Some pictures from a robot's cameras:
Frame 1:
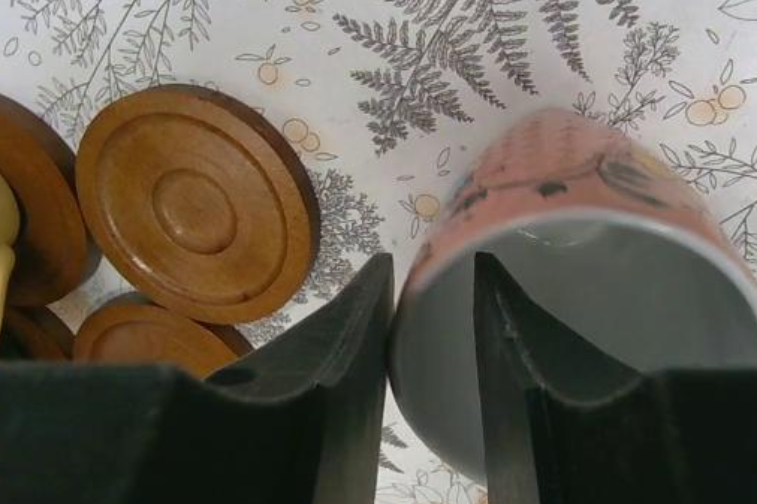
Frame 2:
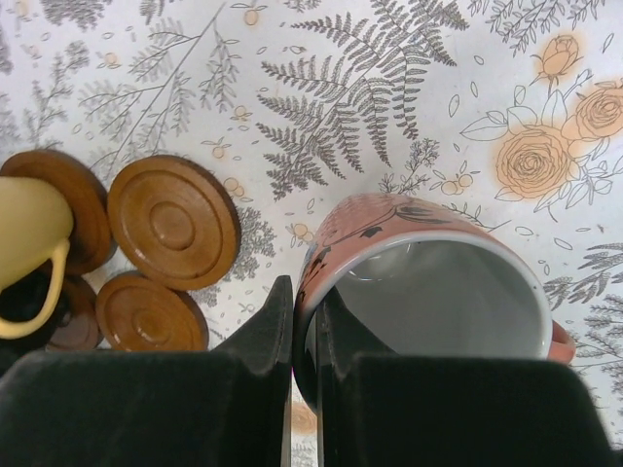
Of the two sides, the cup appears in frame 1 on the right.
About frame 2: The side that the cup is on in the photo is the right.
